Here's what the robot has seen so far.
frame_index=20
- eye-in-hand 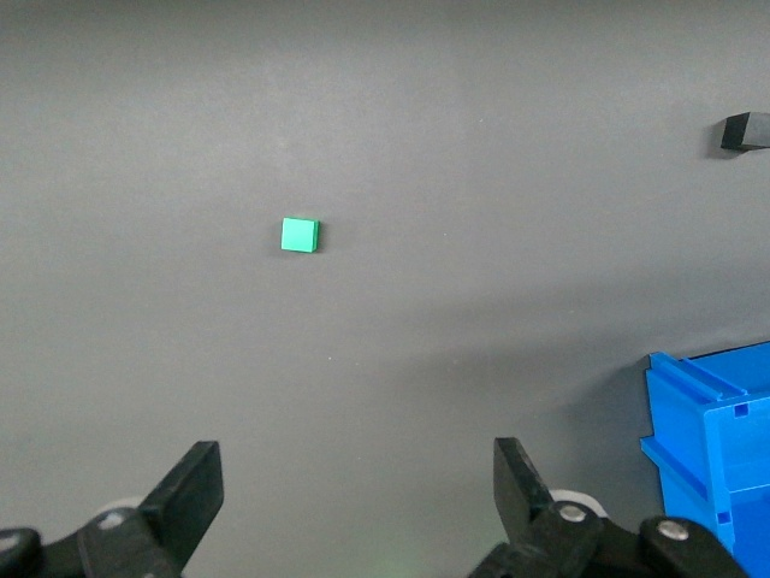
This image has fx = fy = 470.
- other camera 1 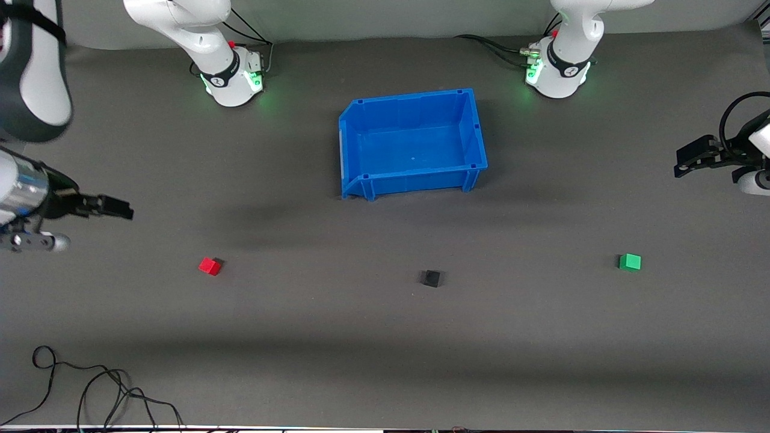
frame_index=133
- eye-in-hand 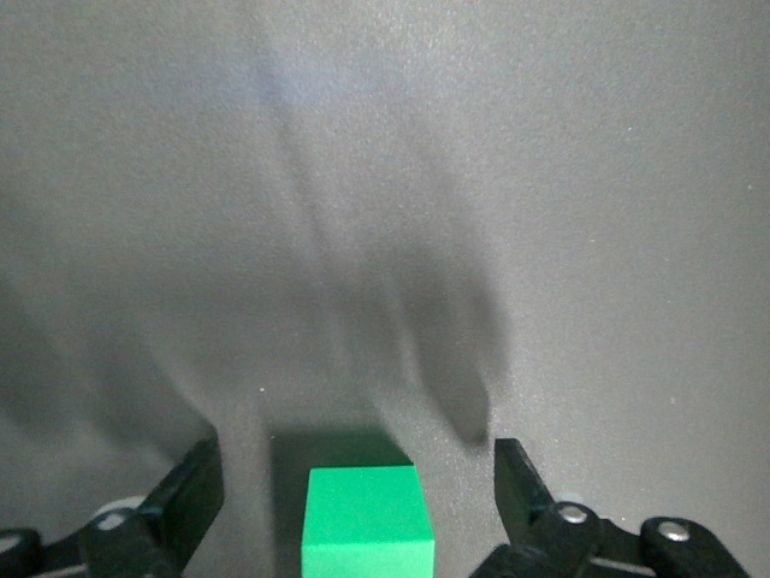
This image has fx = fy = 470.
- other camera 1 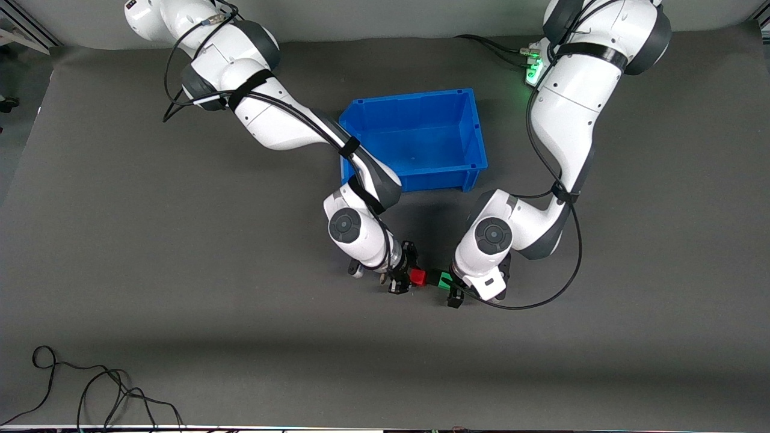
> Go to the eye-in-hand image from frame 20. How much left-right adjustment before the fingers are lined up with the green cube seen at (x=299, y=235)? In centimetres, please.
Something like 9.3cm to the left.
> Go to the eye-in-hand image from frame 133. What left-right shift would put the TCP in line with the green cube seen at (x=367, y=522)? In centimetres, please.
0.5cm to the right or so.
